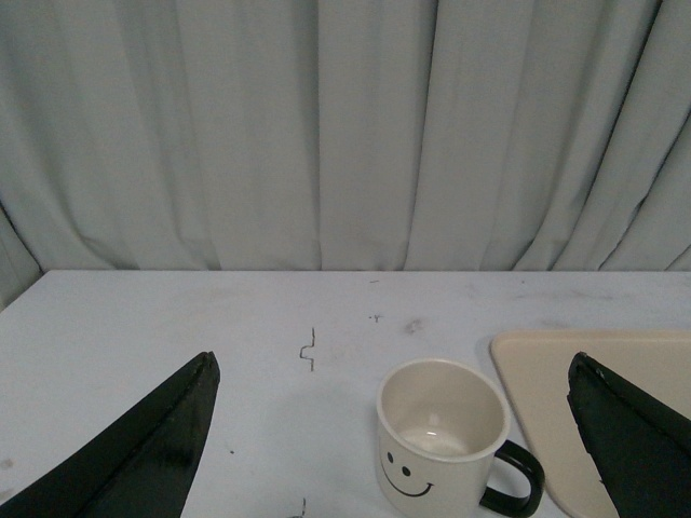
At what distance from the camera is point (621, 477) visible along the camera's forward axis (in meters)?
0.084

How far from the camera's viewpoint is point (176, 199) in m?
0.542

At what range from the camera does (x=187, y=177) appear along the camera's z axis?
525 millimetres

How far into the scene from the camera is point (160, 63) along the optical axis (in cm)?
45.2

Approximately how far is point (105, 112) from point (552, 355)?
560 mm

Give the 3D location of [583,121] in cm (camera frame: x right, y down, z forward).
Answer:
(27.0, -16.3, 48.5)

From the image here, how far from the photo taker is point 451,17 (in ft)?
1.363

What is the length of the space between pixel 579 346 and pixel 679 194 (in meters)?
0.242

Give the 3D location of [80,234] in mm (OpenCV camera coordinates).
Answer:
(-359, -42, 580)

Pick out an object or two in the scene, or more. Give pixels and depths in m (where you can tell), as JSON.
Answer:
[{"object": "mug", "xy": [441, 441], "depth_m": 0.383}, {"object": "plate", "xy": [540, 379]}]

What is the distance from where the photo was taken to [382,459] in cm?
31.7

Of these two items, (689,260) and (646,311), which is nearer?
(646,311)

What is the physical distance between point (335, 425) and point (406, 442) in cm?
12.5

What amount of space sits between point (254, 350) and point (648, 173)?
0.513 metres

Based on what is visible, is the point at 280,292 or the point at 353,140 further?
the point at 280,292

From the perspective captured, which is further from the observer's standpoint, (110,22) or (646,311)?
(646,311)

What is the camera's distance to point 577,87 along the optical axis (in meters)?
0.474

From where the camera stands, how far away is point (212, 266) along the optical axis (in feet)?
2.017
